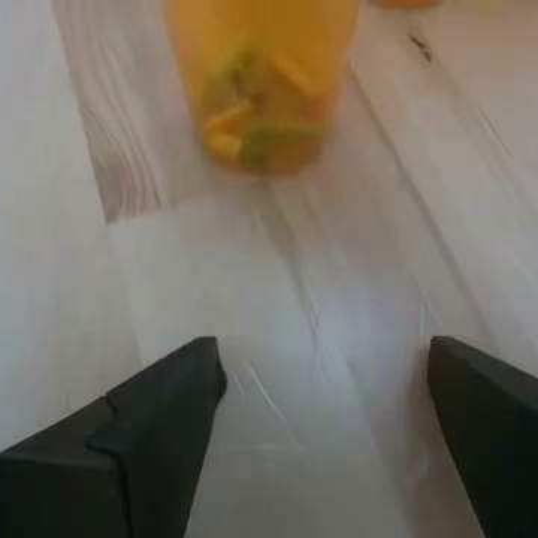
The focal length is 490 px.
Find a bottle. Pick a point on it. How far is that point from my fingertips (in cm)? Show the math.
Where the fingertips would meet: pixel (323, 353), depth ≈ 10.9 cm
Bottle: pixel (272, 120), depth ≈ 10.9 cm
Ahead = object depth - fingertip depth = 10.9 - 10.9 = 0.0 cm
Right of the fingertips ≈ -1.1 cm
Down from the fingertips ≈ -5.3 cm
Straight-line distance = sqrt(ahead^2 + right^2 + down^2) = sqrt(0.0^2 + (-1.1)^2 + (-5.3)^2) = 5.4 cm
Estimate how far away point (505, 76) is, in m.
0.123
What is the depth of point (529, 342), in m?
0.102
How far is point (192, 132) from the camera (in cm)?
11.4
